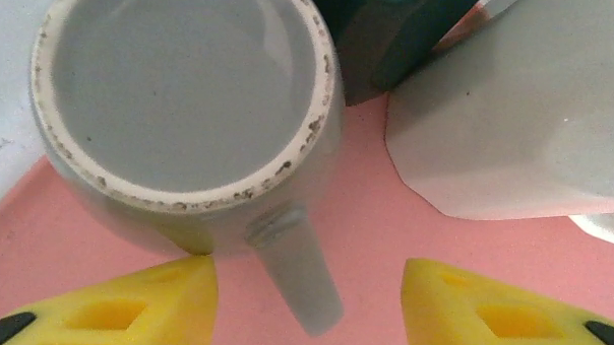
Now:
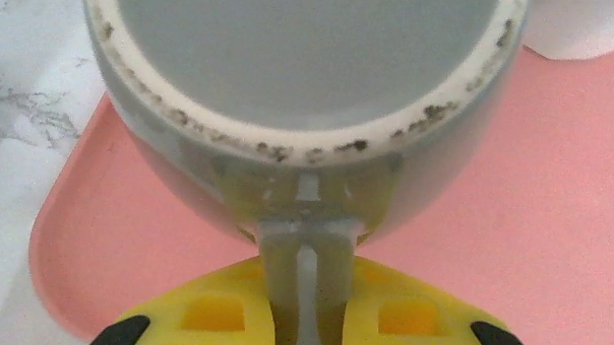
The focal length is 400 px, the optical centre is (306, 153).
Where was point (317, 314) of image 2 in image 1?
moved
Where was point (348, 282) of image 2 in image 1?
on the gripper
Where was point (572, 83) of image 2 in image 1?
[463, 239]
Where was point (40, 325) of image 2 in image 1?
out of view
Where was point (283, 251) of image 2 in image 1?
moved
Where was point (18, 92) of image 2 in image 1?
out of view
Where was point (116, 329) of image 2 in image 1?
on the gripper
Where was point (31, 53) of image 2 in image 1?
out of view
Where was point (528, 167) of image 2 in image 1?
hidden
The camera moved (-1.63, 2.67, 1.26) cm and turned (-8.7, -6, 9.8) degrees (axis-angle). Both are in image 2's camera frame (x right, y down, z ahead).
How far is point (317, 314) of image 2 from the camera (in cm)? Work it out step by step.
Same point in image 1: it moved, so can't triangulate
Depth ≈ 7.0 cm
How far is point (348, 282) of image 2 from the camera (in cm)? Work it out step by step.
Same point in image 1: it moves with the camera, so can't triangulate
Depth ≈ 6.8 cm
